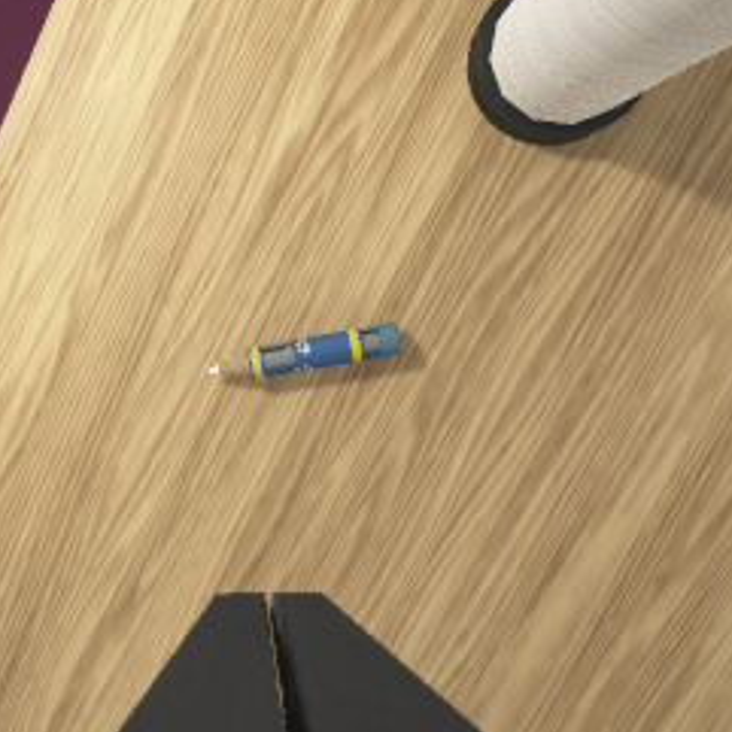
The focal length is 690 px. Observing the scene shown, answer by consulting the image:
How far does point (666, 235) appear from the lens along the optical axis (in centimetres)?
42.1

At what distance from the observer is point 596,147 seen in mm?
412

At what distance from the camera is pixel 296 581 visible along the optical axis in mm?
422

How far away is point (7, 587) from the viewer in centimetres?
40.3

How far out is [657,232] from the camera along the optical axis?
42.1 centimetres

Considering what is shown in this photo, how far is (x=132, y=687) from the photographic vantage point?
16.48 inches

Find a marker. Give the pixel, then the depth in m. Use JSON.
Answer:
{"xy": [314, 353], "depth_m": 0.389}
